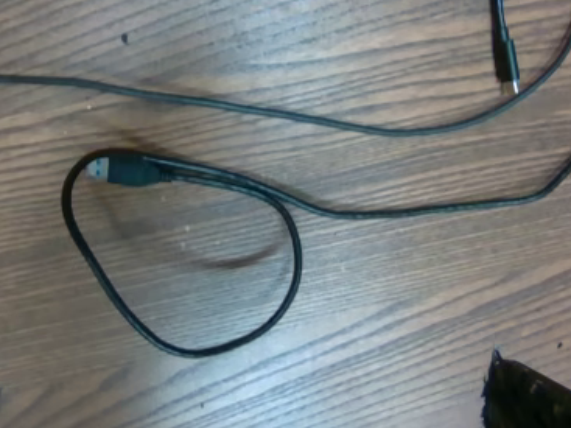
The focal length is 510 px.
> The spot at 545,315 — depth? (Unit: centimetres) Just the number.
34.7
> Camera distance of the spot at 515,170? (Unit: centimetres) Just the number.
31.5
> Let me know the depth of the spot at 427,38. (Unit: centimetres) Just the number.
28.6
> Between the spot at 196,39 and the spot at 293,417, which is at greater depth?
spot at 293,417
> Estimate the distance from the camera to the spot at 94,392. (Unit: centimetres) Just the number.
31.7
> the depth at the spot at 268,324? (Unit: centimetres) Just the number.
31.9
